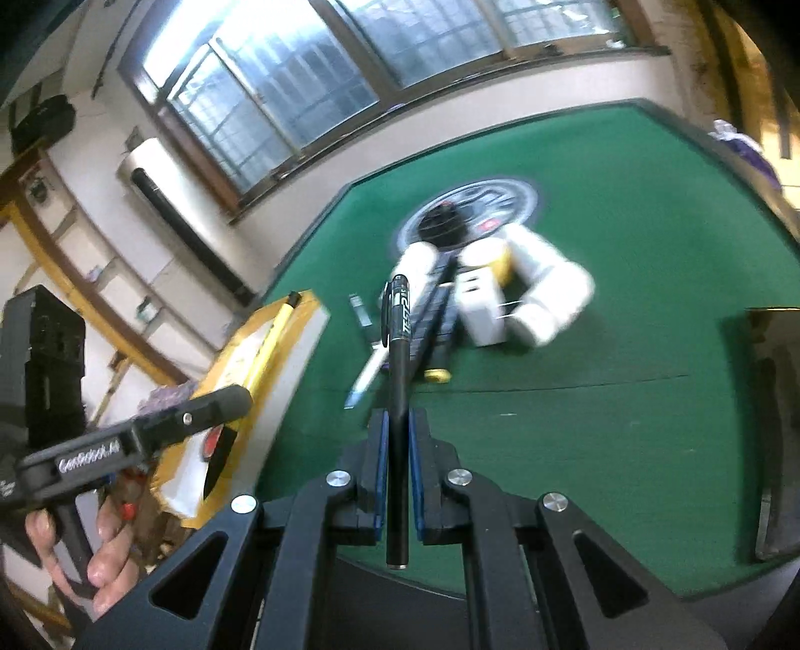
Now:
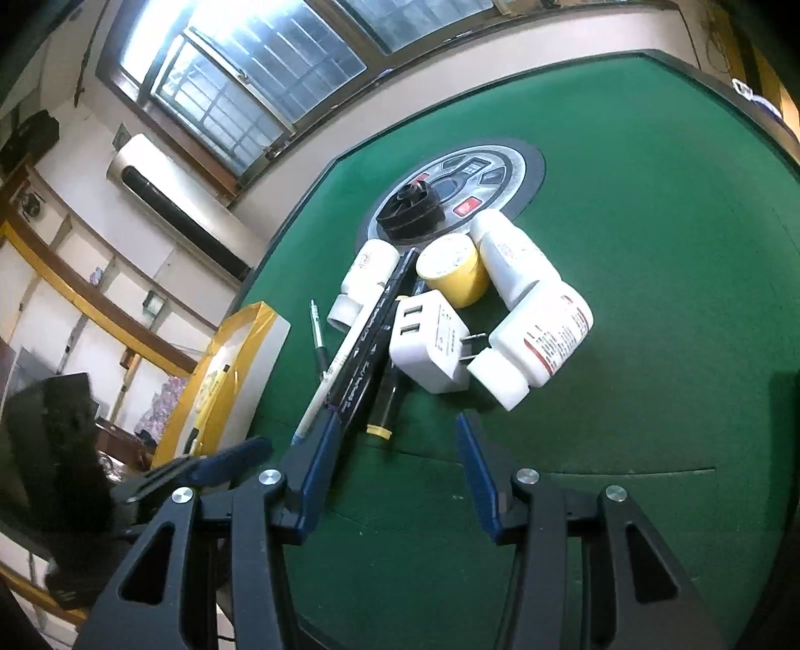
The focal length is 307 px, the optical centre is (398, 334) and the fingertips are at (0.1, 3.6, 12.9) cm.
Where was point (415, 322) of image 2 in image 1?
[474, 286]
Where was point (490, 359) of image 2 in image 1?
[530, 309]
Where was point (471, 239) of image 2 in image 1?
[501, 242]
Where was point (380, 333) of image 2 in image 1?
[433, 305]
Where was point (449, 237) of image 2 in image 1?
[485, 240]
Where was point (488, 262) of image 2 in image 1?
[513, 258]
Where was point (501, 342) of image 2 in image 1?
[535, 299]
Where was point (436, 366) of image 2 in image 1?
[489, 317]
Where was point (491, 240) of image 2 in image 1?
[515, 243]
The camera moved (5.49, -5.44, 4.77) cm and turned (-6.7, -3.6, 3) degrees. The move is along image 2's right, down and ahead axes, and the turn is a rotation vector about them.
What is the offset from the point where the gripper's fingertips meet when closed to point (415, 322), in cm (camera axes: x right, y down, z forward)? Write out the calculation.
Same point in image 1: (474, 286)
Lens distortion: small
With the camera's turn undone = (474, 286) rotated by (6.7, 3.6, -3) degrees = (493, 242)
Disparity in y = 242 − 322 = -80 px
Pixels from centre = 242 − 334 = -92 px
Depth = (focal length × move down − pixels from centre × move ahead) ÷ disparity = (307 × (-5.44) − (-92) × 4.77) ÷ (-80) = (-1670.08 − (-438.84)) ÷ (-80) = -1231.24 ÷ (-80) = 15.4 cm
Right of the camera = (x − centre x) × depth ÷ focal length = (415 − 398) × 15.4 ÷ 307 = 0.9 cm
Down from the camera = (y − centre y) × depth ÷ focal length = (322 − 334) × 15.4 ÷ 307 = -0.6 cm
From the fingertips = (right, down, depth) − fingertips = (0.9, -0.6, 15.4) − (0.1, 3.6, 12.9) = (0.8, -4.2, 2.5) cm
Would closing now pinch that exact spot? no
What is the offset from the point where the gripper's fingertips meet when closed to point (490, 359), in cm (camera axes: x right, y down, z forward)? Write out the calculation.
Same point in image 1: (530, 309)
Lens distortion: small
With the camera's turn undone = (530, 309) rotated by (6.7, 3.6, -3) degrees = (554, 263)
Disparity in y = 263 − 359 = -96 px
Pixels from centre = 263 − 334 = -71 px
Depth = (focal length × move down − pixels from centre × move ahead) ÷ disparity = (307 × (-5.44) − (-71) × 4.77) ÷ (-96) = (-1670.08 − (-338.67)) ÷ (-96) = -1331.41 ÷ (-96) = 13.9 cm
Right of the camera ≈ 4.3 cm
Down from the camera ≈ 1.2 cm
From the fingertips = (right, down, depth) − fingertips = (4.3, 1.2, 13.9) − (0.1, 3.6, 12.9) = (4.2, -2.4, 1.0) cm
Would closing now pinch that exact spot? no
